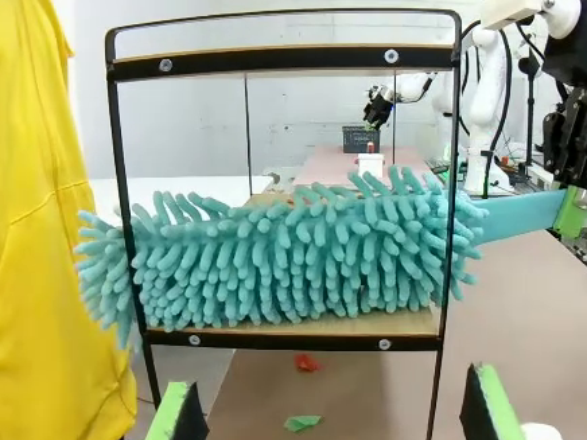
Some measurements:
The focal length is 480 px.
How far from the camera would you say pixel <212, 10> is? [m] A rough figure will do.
about 3.26 m

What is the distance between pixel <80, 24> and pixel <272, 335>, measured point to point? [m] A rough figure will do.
about 1.84 m

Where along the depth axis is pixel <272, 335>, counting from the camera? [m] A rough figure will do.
about 0.31 m

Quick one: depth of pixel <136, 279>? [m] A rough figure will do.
about 0.30 m

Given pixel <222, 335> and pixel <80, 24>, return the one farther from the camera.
pixel <80, 24>

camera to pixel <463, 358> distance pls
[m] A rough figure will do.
about 0.55 m

